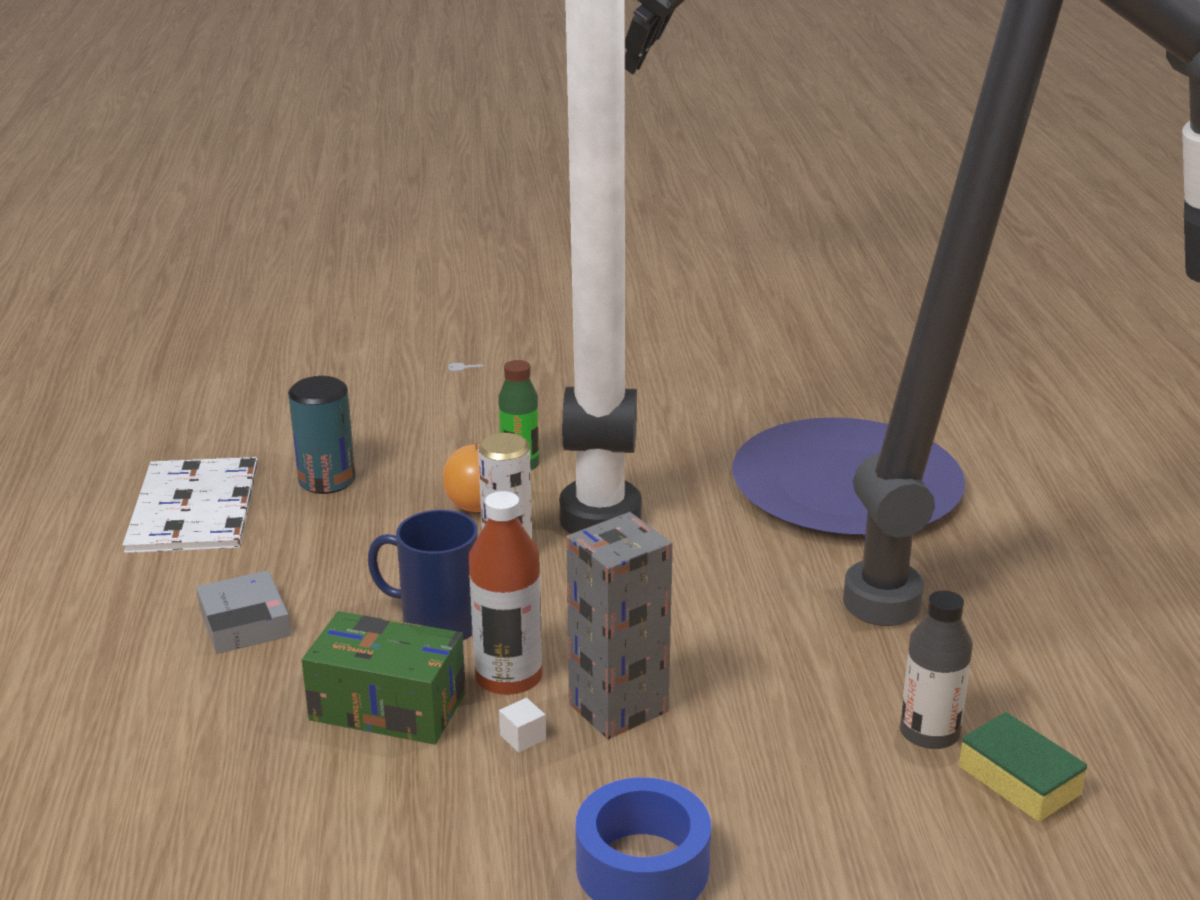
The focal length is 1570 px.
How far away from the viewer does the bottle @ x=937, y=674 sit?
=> 1.37 m
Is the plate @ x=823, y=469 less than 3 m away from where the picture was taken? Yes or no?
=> yes
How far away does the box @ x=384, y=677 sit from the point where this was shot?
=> 1.39 m
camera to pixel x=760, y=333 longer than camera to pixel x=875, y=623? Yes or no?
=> yes
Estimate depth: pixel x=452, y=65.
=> 3.31 m
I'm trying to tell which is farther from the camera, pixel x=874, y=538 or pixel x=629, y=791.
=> pixel x=874, y=538
